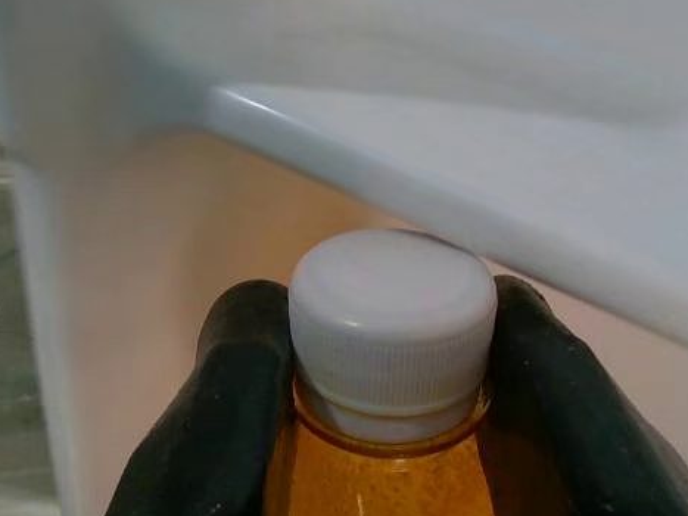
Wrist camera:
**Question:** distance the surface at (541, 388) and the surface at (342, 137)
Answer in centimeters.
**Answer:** 3.8 cm

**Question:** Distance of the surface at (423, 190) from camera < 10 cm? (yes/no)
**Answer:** Yes

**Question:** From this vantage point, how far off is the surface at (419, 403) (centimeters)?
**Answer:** 7.3 cm

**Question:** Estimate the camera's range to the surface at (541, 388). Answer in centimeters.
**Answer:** 6.7 cm

